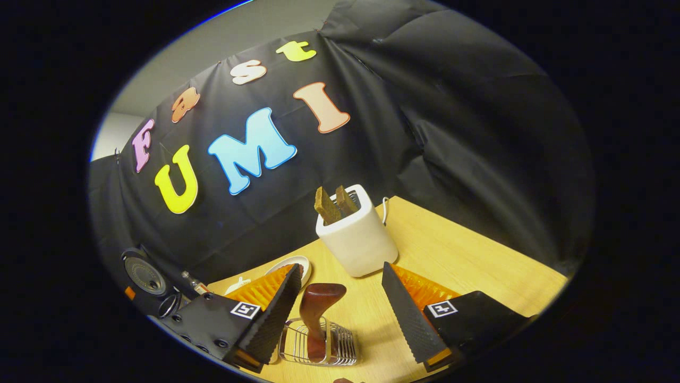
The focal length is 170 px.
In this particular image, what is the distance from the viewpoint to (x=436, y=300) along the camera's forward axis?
0.239 feet

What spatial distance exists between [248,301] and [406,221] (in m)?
0.465

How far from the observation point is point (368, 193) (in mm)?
778

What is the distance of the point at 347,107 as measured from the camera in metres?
0.713

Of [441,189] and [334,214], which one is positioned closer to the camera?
[334,214]

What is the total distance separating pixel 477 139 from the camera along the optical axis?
1.447 feet

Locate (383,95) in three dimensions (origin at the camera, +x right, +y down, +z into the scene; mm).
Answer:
(201, -548, 670)

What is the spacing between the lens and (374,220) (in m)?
0.303

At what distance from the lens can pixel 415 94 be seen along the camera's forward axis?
560 mm

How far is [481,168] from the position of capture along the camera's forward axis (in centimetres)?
47.7

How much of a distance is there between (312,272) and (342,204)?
281mm

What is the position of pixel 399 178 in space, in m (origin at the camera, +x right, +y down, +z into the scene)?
(0.281, -0.096, 0.792)

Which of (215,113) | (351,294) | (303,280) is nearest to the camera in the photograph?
(351,294)

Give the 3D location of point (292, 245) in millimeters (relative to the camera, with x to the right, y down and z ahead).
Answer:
(-222, 254, 716)

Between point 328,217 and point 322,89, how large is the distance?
2.415ft

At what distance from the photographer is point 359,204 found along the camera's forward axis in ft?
1.188

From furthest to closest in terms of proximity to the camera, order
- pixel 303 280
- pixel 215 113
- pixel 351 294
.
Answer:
pixel 215 113 > pixel 303 280 > pixel 351 294

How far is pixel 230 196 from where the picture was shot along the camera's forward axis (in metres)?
0.629

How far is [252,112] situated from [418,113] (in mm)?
751

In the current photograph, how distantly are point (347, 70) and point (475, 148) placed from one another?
2.465 feet

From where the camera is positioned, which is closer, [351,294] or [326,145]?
[351,294]

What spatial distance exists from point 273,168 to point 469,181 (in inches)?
31.40

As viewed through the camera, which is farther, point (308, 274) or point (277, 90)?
point (277, 90)
